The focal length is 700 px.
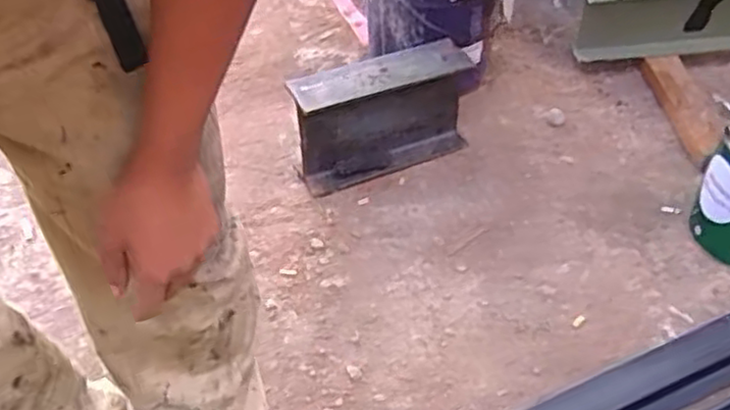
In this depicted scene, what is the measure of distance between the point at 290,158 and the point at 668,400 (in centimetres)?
81.2

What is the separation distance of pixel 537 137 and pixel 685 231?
0.351 metres

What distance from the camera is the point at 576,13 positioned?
5.401 feet

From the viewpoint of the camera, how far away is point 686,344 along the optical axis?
0.963 m

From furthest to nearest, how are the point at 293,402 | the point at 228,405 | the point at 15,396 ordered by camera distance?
the point at 293,402
the point at 228,405
the point at 15,396

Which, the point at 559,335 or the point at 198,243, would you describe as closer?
the point at 198,243

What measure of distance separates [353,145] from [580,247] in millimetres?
451

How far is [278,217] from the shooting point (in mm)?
1309

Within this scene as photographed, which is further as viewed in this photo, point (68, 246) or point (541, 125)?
point (541, 125)

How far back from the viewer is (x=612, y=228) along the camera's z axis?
1.248 metres

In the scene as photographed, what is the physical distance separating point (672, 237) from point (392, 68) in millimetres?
574

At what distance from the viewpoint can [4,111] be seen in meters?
0.568

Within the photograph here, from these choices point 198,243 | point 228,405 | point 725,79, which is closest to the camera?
point 198,243

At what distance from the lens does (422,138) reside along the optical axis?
4.615 ft

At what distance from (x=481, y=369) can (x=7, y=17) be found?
0.807 metres

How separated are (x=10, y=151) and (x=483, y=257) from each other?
80.1 centimetres

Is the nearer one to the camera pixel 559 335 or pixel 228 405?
pixel 228 405

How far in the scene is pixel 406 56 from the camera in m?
1.306

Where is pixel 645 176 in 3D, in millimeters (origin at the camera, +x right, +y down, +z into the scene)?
(532, -53, 1331)

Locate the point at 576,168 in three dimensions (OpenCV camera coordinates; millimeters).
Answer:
(412, -70, 1370)

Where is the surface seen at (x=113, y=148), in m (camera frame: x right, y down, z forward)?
(-0.210, -0.047, 0.588)

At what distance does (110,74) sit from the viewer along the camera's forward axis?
1.819 feet

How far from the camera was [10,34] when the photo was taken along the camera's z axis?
50.4 centimetres
